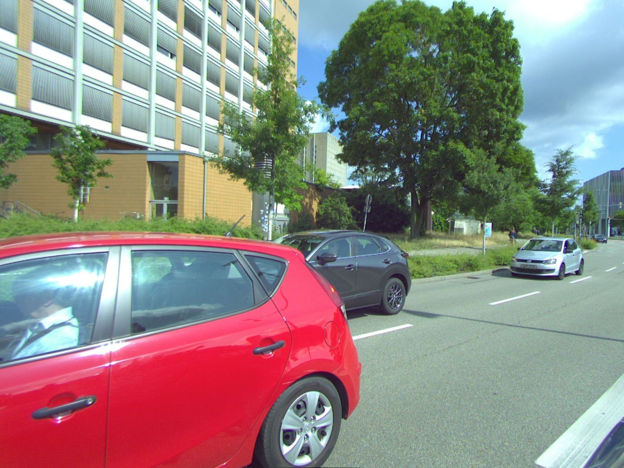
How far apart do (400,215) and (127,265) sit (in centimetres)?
3881

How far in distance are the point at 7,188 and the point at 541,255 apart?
24710 mm

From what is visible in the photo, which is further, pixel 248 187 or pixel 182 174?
pixel 182 174

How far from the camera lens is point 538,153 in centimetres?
2814

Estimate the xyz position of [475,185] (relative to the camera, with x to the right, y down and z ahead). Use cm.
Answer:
(704, -200, 1644)

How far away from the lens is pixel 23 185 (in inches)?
971

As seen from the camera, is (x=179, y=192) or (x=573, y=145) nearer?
(x=179, y=192)

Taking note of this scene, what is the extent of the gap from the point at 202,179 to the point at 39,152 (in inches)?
424

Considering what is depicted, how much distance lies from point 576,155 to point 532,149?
5.13 m

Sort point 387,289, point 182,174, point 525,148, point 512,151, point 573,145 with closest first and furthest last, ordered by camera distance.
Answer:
point 387,289 → point 182,174 → point 573,145 → point 512,151 → point 525,148

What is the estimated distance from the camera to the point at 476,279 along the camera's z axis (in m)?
12.6

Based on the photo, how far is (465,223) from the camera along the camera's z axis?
42518 mm

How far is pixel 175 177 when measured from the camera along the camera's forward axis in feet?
79.8

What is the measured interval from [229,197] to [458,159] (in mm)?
14772

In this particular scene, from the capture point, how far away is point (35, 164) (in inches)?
960

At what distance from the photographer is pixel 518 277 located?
521 inches

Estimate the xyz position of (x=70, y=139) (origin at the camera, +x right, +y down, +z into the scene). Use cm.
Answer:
(-982, -369, 1597)

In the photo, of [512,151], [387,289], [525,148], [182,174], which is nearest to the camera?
[387,289]

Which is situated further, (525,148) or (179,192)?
(525,148)

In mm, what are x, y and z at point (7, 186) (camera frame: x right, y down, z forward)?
(-15597, -2354, 20232)

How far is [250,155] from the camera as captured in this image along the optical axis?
917cm

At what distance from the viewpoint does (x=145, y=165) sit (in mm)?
22036

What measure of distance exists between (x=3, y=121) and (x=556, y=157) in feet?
107
